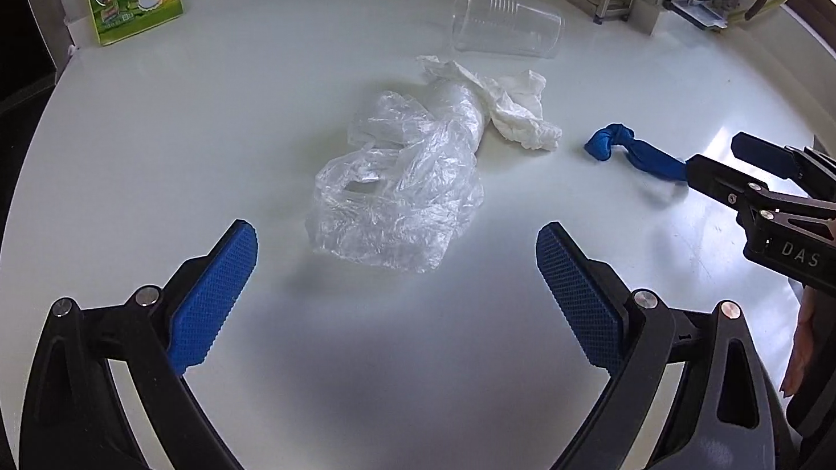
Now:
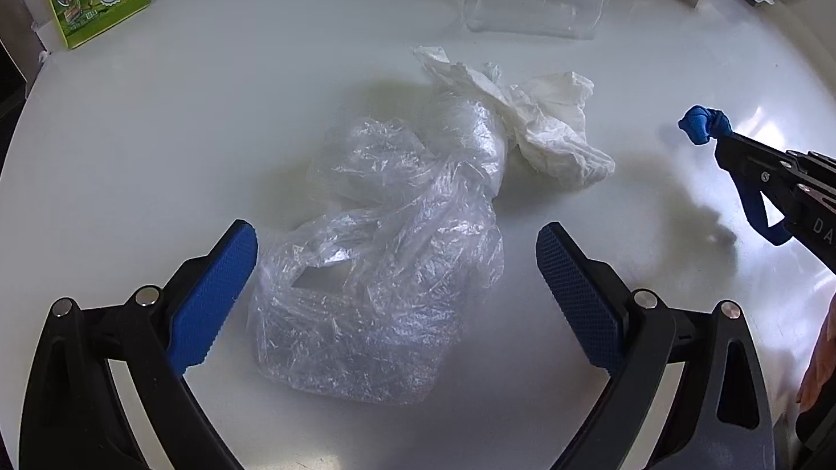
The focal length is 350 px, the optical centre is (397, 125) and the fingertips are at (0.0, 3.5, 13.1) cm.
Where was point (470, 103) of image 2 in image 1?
[458, 86]
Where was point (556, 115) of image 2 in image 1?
[520, 103]
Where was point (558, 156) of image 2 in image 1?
[520, 124]
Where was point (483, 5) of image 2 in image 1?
[466, 32]
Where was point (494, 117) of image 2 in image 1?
[474, 96]
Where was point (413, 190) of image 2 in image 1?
[422, 135]
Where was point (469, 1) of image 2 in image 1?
[455, 28]
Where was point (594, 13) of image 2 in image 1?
[554, 37]
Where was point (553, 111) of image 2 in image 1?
[517, 100]
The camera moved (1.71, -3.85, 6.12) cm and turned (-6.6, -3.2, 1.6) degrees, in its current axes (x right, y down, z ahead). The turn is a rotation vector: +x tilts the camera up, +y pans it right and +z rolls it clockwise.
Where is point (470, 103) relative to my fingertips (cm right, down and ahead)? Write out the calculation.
Same point in image 1: (458, 86)
Lens distortion: small
With the camera's turn undone = (458, 86) rotated by (6.6, 3.2, -1.6) degrees = (478, 42)
Disparity in y = 42 - 103 = -61 px
Pixels from centre = 42 - 125 = -83 px
Depth = (focal length · move down - pixels from centre · move ahead) / disparity = (350 · (-3.85) - (-83) · 6.12) / (-61) = (-1347.5 - (-507.96)) / (-61) = -839.54 / (-61) = 13.8 cm
Right of the camera = (x - centre x) · depth / focal length = (470 - 397) · 13.8 / 350 = 2.9 cm
Down from the camera = (y - centre y) · depth / focal length = (103 - 125) · 13.8 / 350 = -0.9 cm
Offset = (right, down, depth) - fingertips = (2.9, -0.9, 13.8) - (0.0, 3.5, 13.1) = (2.9, -4.4, 0.7) cm
Would closing now pinch that exact spot? no
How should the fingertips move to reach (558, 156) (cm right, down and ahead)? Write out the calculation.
Same point in image 1: (520, 124)
Lens distortion: small
With the camera's turn undone = (520, 124) rotated by (6.6, 3.2, -1.6) degrees = (543, 79)
Disparity in y = 79 - 156 = -77 px
Pixels from centre = 79 - 125 = -46 px
Depth = (focal length · move down - pixels from centre · move ahead) / disparity = (350 · (-3.85) - (-46) · 6.12) / (-77) = (-1347.5 - (-281.52)) / (-77) = -1065.98 / (-77) = 13.8 cm
Right of the camera ≈ 6.9 cm
Down from the camera ≈ 1.3 cm
Offset = (right, down, depth) - fingertips = (6.9, 1.3, 13.8) - (0.0, 3.5, 13.1) = (6.9, -2.2, 0.7) cm
Would closing now pinch that exact spot? no
